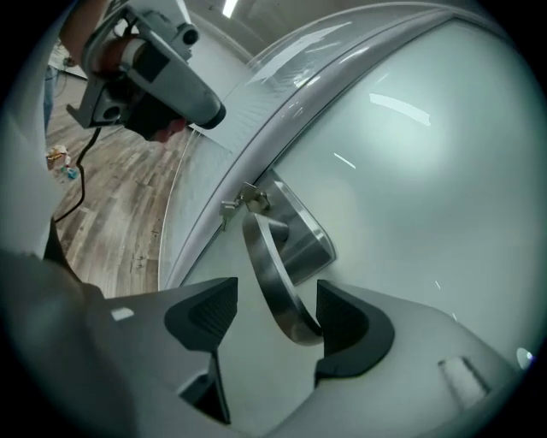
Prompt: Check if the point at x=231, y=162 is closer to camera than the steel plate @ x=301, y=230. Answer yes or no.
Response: no

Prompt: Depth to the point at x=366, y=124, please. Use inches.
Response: 4.9 in

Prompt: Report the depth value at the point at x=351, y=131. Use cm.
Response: 13.5 cm

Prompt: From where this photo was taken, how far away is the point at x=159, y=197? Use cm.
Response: 121.4 cm

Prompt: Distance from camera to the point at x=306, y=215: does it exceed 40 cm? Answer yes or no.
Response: no

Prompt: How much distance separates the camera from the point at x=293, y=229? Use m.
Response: 0.149 m

